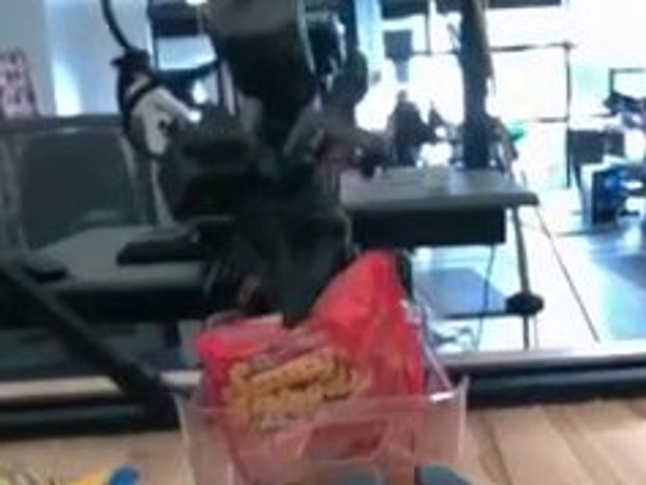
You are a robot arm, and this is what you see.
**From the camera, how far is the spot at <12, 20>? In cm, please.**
It's 456.2 cm away.

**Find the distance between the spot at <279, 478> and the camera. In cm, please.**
49.4 cm, roughly.

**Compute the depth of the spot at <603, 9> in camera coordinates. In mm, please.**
Its depth is about 4984 mm.

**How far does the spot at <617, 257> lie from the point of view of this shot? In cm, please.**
I'd estimate 514.3 cm.

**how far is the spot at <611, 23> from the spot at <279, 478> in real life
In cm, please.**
About 495.0 cm, straight-line.

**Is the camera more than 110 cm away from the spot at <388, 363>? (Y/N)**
N.

